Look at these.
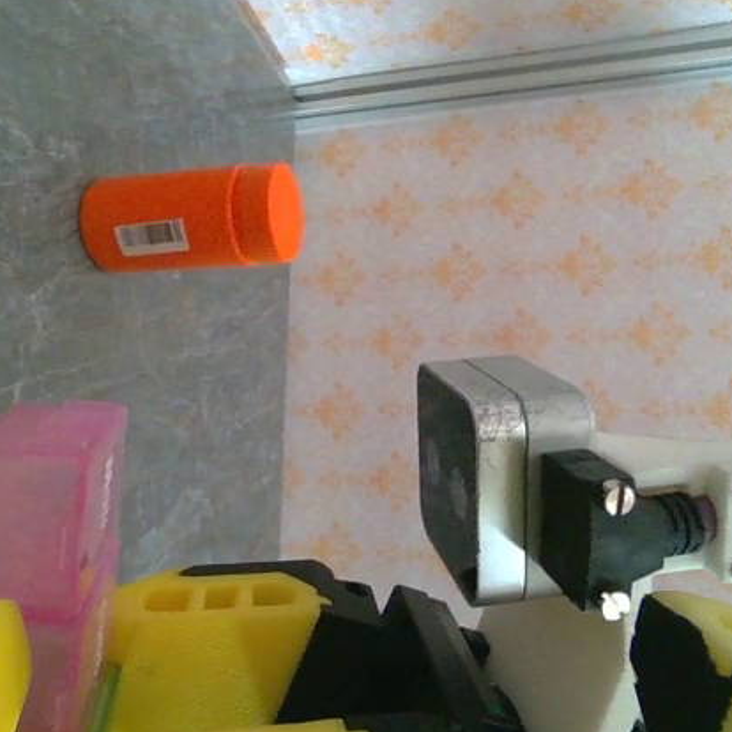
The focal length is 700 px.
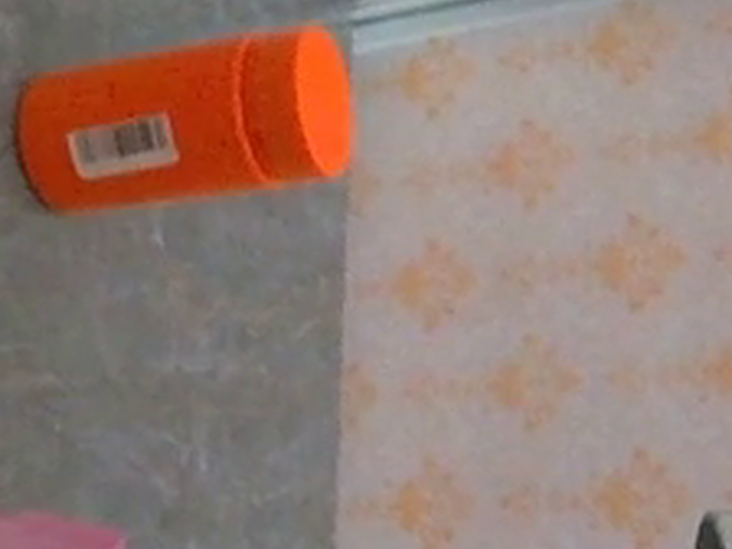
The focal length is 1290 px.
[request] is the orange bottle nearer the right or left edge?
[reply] Left
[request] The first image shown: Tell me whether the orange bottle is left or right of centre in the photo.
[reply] Left
